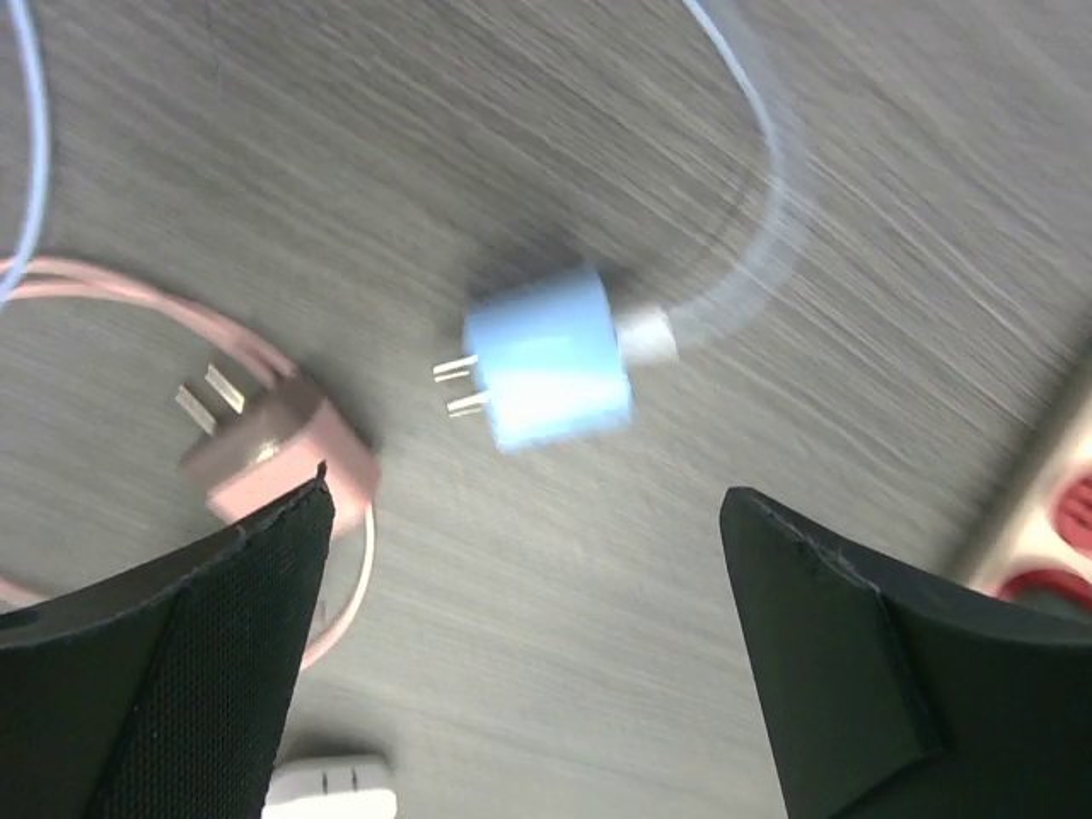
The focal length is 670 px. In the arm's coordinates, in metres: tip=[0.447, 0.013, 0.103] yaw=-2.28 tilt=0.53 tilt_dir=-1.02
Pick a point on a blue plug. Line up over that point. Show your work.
Blue plug: pixel (546, 359)
Where the gripper would land: (504, 415)
Error right in the picture ~ 0.013 m
Error up in the picture ~ 0.016 m
Picture right, in the arm's axes = (cos(yaw), sin(yaw)) = (cos(-2.28), sin(-2.28)) = (-0.651, -0.759)
Picture up, in the arm's axes = (-sin(yaw), cos(yaw)) = (0.759, -0.651)
Move = error right * picture right + error up * picture up = 0.013 * (-0.651, -0.759) + 0.016 * (0.759, -0.651) = (0.004, -0.020) m
New position = tip + move = (0.447, 0.013) + (0.004, -0.020) = (0.451, -0.007) m
Length of the move = sqrt(0.004**2 + (-0.020)**2) = 0.02040 m
Lined up already (within 0.02 m)? 0.02040 >= 0.02, so no
